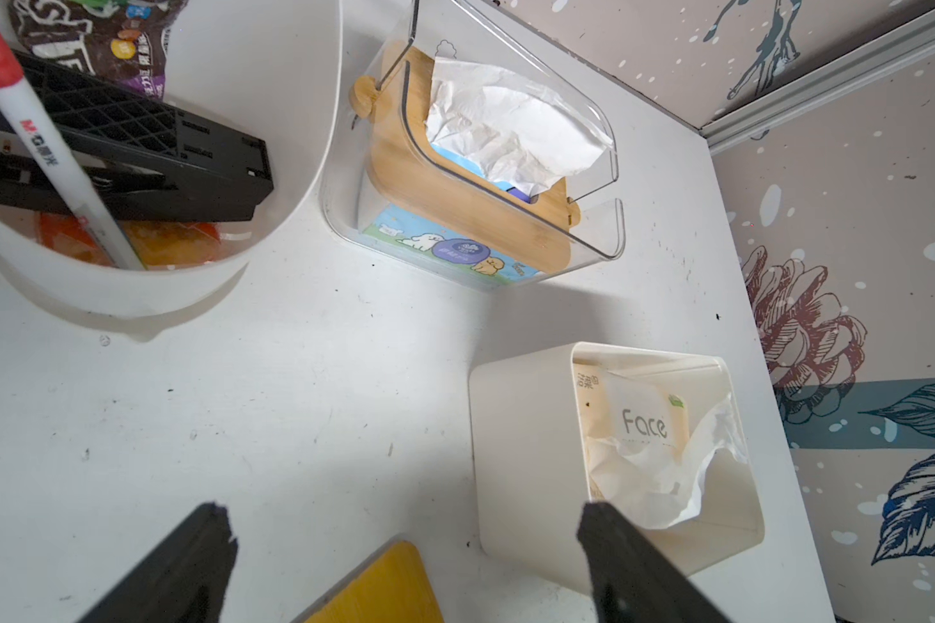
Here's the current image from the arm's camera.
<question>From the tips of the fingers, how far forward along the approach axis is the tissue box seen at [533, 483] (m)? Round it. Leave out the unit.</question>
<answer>0.12</answer>
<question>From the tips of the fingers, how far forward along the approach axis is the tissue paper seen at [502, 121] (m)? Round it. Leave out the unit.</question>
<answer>0.21</answer>
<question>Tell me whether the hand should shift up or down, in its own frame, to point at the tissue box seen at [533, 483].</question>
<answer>down</answer>
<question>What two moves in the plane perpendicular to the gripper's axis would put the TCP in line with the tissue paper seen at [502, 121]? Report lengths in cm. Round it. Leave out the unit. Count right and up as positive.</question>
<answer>(6, 5)</answer>
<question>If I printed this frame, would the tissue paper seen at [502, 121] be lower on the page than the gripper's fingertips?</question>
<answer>no</answer>
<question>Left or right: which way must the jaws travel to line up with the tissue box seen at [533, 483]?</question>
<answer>right</answer>
